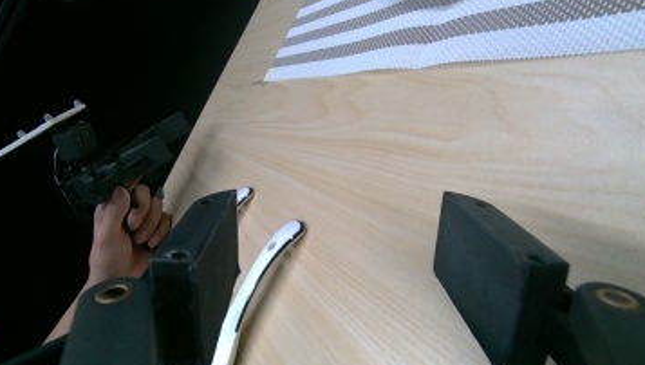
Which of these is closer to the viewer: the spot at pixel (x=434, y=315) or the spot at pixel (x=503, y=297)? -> the spot at pixel (x=503, y=297)
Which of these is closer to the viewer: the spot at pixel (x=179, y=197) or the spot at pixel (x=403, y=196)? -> the spot at pixel (x=403, y=196)
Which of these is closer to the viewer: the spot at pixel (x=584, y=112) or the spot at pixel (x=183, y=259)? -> the spot at pixel (x=183, y=259)
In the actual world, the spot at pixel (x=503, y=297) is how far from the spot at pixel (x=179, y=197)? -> 42.9 cm
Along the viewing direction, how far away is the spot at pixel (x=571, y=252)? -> 11.3 cm
